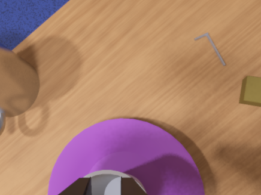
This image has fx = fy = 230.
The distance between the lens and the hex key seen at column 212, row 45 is two hundred ninety millimetres.
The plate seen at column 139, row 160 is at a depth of two hundred sixty-six millimetres.
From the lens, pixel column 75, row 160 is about two hundred sixty-five millimetres away.
